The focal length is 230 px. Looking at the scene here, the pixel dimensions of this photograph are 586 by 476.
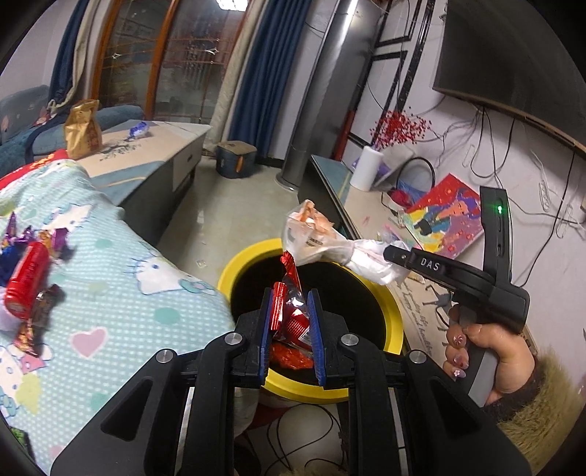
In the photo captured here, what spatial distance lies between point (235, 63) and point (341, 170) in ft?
4.329

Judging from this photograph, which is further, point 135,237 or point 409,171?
point 409,171

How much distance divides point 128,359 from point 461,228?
0.836 m

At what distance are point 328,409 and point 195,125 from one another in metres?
1.692

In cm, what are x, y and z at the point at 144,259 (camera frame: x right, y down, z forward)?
(-15.5, 2.0, 19.9)

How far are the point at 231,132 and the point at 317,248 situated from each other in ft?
6.186

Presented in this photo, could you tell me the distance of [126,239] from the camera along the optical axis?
0.689 feet

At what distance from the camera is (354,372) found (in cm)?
6.3

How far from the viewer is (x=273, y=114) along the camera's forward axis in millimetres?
1731

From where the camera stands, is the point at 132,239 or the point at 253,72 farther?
the point at 253,72

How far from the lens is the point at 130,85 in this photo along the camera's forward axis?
1.494 meters

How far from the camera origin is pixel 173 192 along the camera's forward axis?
104.3 cm

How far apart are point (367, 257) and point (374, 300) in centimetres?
13.6

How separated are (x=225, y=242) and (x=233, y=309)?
87.7cm

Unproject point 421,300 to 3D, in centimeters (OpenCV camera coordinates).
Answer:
(31.8, 14.7, 47.5)

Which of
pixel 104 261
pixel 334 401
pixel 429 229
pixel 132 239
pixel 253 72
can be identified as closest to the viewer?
pixel 104 261

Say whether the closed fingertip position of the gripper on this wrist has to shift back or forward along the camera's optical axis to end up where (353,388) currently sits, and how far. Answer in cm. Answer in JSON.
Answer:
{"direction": "back", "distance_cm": 7.1}

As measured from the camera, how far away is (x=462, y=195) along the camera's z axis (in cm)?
62.6

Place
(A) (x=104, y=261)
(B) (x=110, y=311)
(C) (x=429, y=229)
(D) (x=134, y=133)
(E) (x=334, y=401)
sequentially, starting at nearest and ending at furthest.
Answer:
1. (B) (x=110, y=311)
2. (A) (x=104, y=261)
3. (E) (x=334, y=401)
4. (C) (x=429, y=229)
5. (D) (x=134, y=133)

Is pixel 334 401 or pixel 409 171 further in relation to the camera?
pixel 409 171

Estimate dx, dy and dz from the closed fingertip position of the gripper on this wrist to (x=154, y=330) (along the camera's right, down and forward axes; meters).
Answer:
(-0.108, 0.036, 0.013)

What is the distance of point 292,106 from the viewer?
1781mm

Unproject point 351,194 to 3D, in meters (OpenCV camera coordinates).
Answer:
(0.243, -0.186, 0.883)

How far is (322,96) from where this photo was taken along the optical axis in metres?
1.391

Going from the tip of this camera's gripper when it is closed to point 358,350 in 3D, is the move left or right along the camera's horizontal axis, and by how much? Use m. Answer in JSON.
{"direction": "right", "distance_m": 0.024}

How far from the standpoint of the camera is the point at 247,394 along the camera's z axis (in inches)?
7.08

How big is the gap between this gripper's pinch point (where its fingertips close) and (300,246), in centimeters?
9.6
